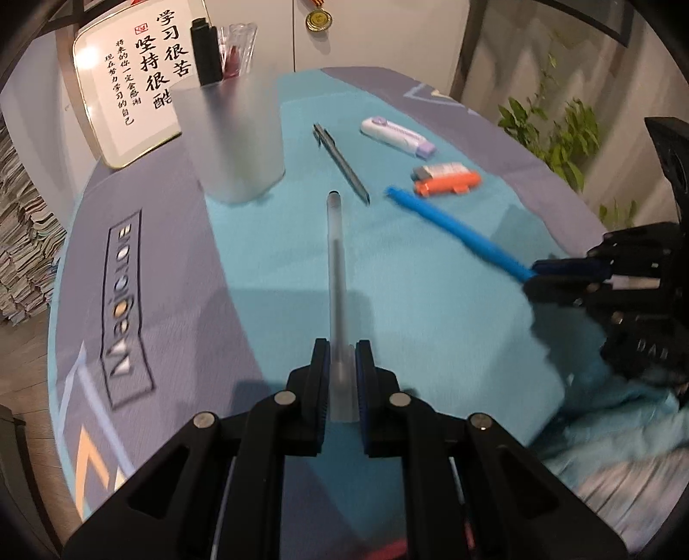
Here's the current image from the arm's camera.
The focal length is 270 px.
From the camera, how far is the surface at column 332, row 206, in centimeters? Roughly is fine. 18 cm
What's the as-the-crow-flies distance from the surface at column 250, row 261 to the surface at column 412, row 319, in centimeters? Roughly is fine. 10 cm
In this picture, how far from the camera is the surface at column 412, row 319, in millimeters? 138 mm
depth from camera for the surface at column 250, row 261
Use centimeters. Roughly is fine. 15 cm
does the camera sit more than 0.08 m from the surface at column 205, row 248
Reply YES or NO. YES
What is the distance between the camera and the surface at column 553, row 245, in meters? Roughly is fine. 0.18 m
